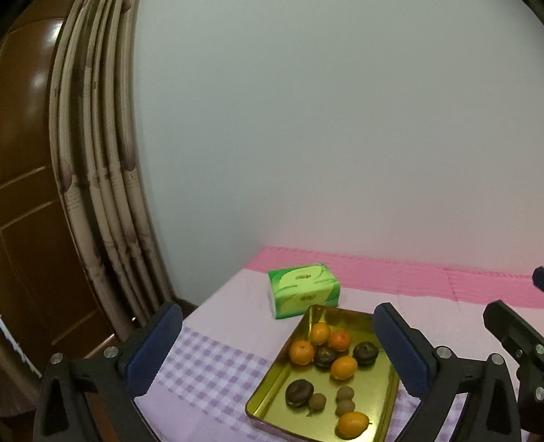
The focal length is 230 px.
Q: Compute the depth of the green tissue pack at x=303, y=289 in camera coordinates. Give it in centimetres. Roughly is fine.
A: 42
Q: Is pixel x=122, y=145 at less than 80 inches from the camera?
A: yes
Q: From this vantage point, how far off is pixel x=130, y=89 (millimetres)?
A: 821
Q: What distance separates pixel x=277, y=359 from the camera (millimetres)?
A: 280
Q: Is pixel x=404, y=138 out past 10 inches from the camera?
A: yes
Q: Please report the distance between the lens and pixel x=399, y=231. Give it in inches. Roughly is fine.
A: 21
